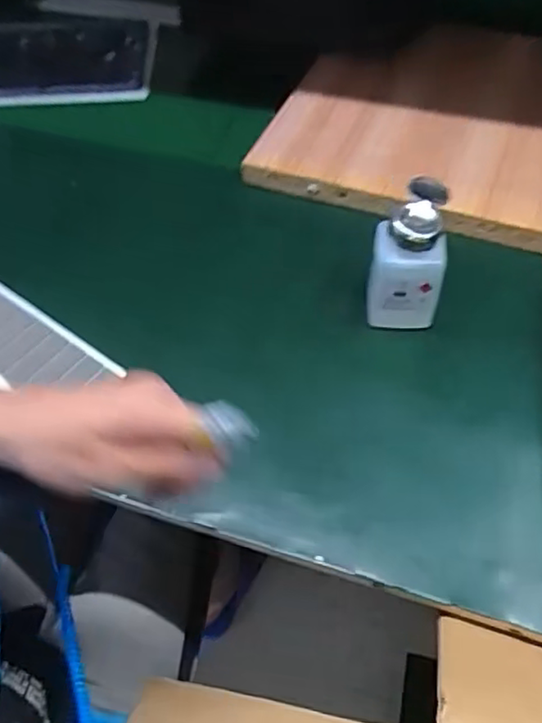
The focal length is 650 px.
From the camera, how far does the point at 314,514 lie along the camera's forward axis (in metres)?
0.465

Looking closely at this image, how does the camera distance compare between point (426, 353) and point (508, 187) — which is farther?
point (508, 187)

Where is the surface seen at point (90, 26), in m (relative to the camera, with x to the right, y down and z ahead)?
(-0.257, -0.476, 0.926)

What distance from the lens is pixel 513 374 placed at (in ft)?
1.749

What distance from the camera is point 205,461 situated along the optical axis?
1.076 ft

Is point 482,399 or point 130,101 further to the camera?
point 130,101

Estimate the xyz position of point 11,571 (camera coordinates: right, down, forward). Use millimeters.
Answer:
(-263, 213, 639)

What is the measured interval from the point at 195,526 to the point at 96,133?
0.514m

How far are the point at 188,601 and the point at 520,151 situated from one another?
547mm

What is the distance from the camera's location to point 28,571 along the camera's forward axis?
655mm

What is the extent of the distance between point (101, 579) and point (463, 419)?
14.65 inches

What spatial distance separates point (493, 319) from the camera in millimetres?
565

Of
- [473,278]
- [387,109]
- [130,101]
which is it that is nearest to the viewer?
[473,278]

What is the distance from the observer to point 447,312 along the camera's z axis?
572mm

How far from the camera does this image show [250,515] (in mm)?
467

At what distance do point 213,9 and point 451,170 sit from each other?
25.09 inches

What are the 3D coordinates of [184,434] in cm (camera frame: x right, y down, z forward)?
(-4.4, 3.7, 32.7)

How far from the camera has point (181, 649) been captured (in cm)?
59.1

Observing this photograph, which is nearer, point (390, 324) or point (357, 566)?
point (357, 566)

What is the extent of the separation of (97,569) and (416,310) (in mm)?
386

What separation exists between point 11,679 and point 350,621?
0.738 m

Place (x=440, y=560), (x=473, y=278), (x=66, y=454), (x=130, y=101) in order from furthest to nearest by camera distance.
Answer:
(x=130, y=101), (x=473, y=278), (x=440, y=560), (x=66, y=454)

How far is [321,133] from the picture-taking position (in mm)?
691
